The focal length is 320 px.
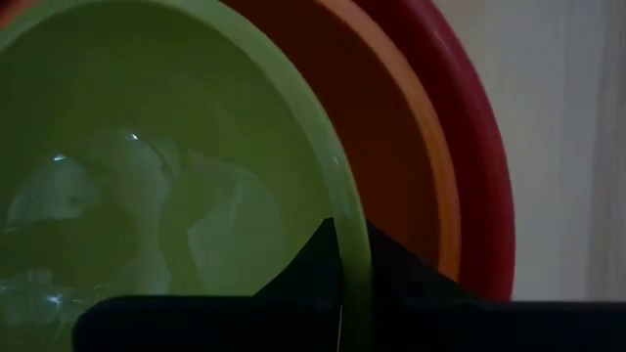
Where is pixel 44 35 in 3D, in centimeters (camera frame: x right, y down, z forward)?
(-10.5, -5.5, 12.2)

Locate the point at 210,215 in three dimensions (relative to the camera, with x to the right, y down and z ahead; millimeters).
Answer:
(-49, 18, 149)

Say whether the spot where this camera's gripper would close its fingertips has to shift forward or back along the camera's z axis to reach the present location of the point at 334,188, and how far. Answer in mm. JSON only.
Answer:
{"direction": "back", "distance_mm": 20}

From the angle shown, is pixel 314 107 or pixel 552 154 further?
pixel 552 154

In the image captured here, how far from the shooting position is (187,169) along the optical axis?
0.150 metres

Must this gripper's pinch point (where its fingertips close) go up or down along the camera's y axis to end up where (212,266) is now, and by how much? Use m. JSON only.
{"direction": "down", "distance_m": 0.023}

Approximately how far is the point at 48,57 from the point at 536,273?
0.278 meters

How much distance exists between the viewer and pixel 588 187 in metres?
0.193

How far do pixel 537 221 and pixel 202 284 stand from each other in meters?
0.198

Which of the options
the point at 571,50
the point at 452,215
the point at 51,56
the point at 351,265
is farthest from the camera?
the point at 571,50

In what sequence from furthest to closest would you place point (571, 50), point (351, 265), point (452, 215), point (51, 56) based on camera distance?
point (571, 50), point (51, 56), point (452, 215), point (351, 265)

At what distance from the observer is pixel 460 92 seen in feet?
0.328

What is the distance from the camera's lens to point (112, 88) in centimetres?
13.9

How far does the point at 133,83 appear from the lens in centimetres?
13.7

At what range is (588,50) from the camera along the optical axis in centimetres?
19.2

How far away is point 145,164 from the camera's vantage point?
0.151 meters

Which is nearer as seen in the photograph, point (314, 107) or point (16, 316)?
point (314, 107)

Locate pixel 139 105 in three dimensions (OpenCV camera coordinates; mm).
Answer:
(-79, -33, 143)

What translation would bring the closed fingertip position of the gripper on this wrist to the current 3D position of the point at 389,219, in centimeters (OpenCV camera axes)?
(2.1, -0.1, 2.5)

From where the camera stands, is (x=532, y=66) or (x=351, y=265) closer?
(x=351, y=265)

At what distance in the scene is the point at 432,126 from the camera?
0.107 metres

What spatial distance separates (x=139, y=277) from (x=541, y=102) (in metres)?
0.248

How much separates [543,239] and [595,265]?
3.3 cm

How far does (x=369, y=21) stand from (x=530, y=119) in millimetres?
145

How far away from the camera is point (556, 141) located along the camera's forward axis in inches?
7.68

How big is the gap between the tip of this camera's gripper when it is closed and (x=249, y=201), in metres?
0.053

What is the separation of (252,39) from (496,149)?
0.082 metres
